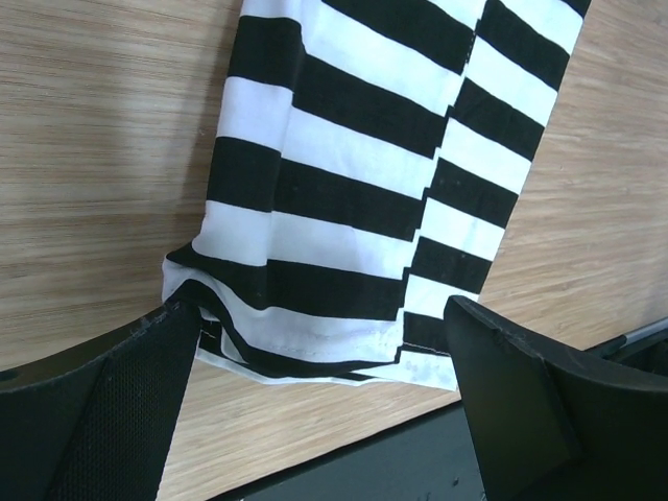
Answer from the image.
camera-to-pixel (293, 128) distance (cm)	15
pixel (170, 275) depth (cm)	14
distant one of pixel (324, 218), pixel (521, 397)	pixel (324, 218)
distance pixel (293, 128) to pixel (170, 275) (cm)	7
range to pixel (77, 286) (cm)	13
